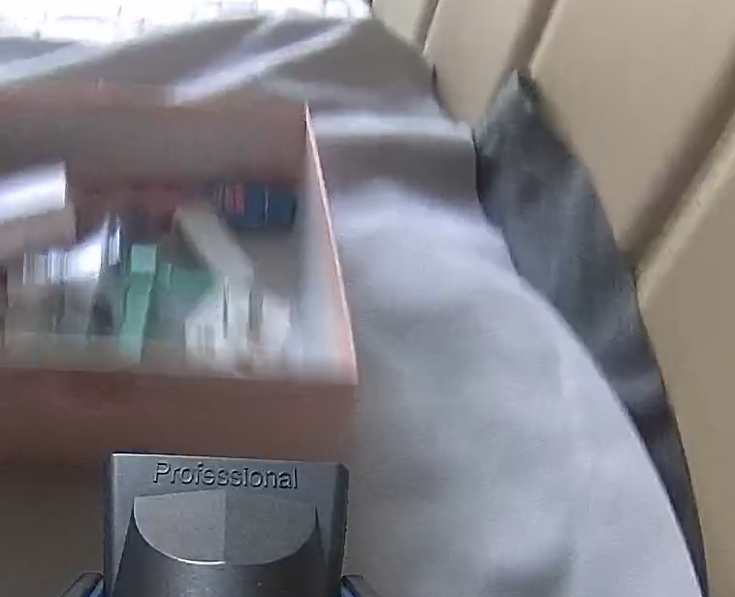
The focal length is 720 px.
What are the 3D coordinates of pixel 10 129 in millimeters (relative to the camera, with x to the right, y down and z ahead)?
(-189, -100, 356)

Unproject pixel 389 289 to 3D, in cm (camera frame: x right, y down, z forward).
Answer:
(1.1, -0.5, 37.9)

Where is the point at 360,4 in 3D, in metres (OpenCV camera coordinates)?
(0.004, -0.332, 0.769)

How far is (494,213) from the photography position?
1.533 ft

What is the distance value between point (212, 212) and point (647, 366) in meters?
0.235

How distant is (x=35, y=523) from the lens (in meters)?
0.242

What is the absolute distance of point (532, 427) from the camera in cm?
31.9

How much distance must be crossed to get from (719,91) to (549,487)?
19.4cm

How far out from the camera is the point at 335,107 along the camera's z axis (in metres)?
0.516

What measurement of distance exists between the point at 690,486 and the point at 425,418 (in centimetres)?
12.5

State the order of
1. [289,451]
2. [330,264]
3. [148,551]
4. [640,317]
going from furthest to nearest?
[640,317], [330,264], [289,451], [148,551]

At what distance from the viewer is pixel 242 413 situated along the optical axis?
253 millimetres

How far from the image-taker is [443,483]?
0.990 ft

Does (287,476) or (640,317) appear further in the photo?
(640,317)

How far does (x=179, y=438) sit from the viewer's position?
0.841 feet

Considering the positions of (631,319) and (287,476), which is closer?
(287,476)

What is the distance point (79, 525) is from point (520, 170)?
0.329m

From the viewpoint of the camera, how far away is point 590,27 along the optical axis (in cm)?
39.4

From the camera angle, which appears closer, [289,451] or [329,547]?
[329,547]

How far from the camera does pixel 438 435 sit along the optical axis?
1.049 feet

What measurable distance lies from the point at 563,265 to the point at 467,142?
136 millimetres

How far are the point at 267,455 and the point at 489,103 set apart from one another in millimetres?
338

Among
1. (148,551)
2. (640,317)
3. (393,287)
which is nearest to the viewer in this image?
(148,551)
